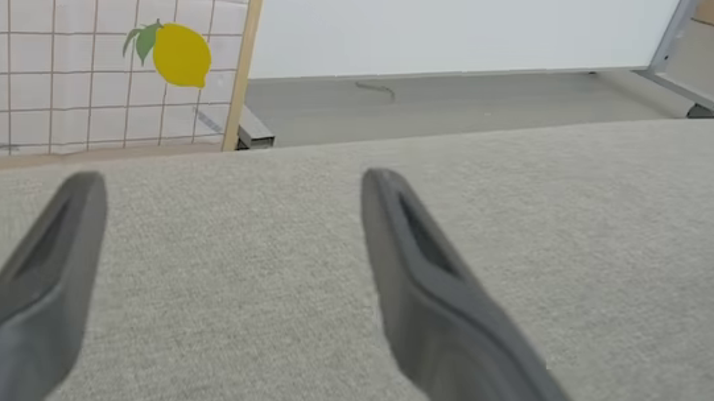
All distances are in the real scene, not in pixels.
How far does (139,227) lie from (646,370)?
193mm

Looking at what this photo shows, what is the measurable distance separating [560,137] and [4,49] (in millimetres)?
570

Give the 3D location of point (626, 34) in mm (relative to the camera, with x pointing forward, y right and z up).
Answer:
(1547, 573, 367)

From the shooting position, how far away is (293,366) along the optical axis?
213 millimetres

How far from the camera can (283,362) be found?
0.698 feet

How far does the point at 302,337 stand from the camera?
0.225 metres

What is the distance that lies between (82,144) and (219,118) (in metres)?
0.190

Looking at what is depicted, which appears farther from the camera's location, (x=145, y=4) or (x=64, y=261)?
(x=145, y=4)

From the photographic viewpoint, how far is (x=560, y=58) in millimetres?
1475

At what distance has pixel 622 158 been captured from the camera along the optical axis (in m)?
0.447

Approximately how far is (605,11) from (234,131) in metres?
0.930

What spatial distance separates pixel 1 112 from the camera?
696 millimetres

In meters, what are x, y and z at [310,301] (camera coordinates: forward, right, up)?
(0.241, -0.018, -0.036)

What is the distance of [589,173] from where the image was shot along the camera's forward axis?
407mm

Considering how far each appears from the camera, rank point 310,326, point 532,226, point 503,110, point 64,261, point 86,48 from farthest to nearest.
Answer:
point 503,110
point 86,48
point 532,226
point 310,326
point 64,261

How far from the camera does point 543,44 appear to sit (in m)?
1.416

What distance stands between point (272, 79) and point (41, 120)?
1.486 ft

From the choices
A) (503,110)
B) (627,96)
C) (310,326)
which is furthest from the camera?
(627,96)

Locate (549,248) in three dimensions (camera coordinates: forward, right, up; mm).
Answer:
(318, 83, -20)

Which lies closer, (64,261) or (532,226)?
(64,261)

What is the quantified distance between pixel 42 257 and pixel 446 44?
1.237 metres

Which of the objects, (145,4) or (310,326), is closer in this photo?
(310,326)

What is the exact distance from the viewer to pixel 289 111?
117.3 centimetres
